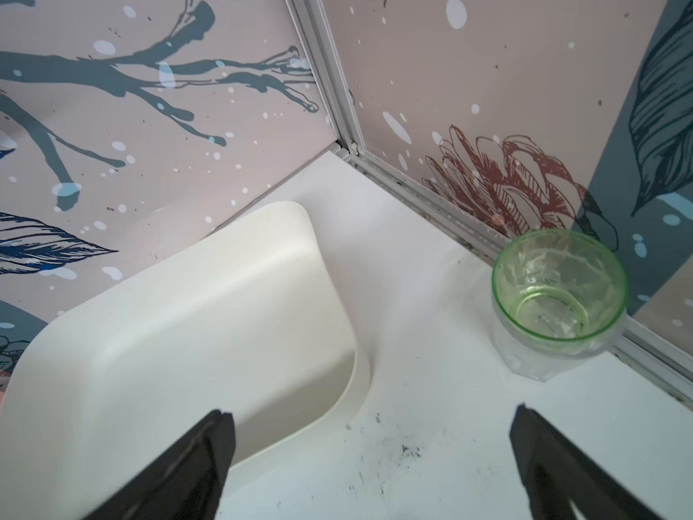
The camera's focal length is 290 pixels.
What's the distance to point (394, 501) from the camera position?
24.0cm.
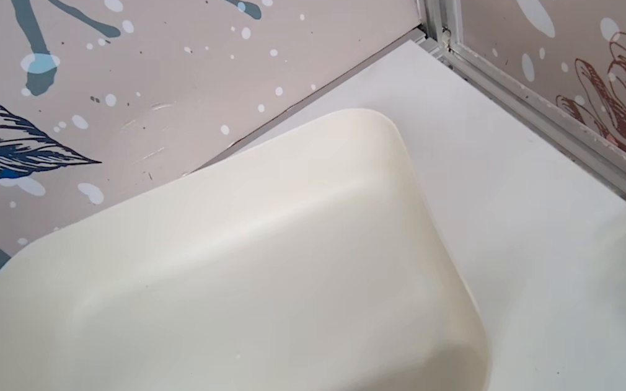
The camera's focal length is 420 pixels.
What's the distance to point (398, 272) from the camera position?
33.4cm.
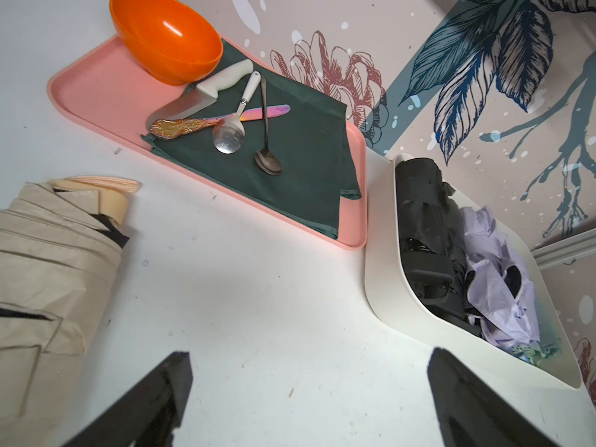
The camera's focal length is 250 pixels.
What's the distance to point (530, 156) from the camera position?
52.9cm.
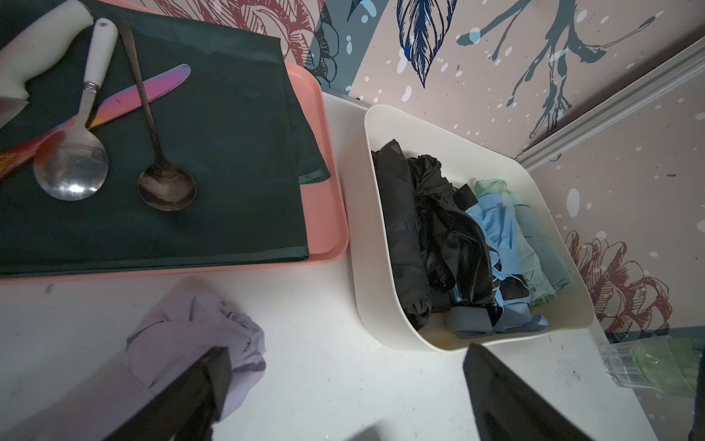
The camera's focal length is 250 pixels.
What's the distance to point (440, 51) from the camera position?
42.7cm.
